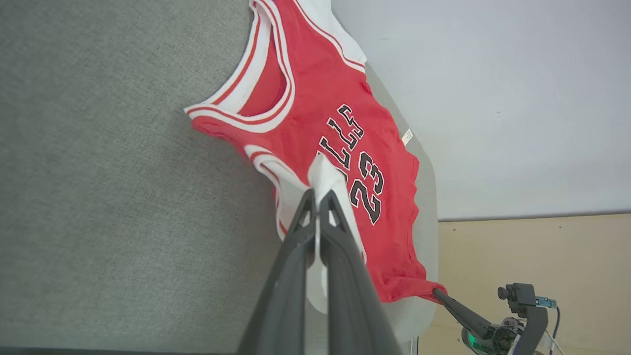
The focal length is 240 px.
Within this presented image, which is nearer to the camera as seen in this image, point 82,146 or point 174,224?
point 82,146

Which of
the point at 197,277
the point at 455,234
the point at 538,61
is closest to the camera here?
the point at 197,277

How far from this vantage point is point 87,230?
13.5 cm

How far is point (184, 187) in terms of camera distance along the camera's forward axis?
0.169 metres

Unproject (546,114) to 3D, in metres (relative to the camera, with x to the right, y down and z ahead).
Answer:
(0.653, -0.154, 0.658)

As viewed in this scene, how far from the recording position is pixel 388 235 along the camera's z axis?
1.230ft

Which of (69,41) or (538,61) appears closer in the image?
(69,41)

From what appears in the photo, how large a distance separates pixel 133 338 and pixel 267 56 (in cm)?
24.2

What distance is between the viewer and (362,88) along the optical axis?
0.366 m

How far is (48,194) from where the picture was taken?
0.123 meters

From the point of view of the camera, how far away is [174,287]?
167 millimetres

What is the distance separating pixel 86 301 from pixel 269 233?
12.8 centimetres

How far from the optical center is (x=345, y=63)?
0.335 m

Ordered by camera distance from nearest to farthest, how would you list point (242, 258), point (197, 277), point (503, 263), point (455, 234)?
point (197, 277) < point (242, 258) < point (503, 263) < point (455, 234)

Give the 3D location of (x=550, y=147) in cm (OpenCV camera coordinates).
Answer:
(74.5, -6.9, 74.1)

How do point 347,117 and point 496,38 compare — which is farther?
point 496,38

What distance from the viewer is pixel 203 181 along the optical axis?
17.9 centimetres

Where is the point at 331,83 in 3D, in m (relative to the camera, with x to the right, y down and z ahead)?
(0.021, -0.107, 0.303)

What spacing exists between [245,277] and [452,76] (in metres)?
0.686

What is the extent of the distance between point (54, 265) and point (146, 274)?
47mm

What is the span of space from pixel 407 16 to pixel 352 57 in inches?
11.39

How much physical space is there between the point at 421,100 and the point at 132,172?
74.8 centimetres

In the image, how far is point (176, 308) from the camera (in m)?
0.168
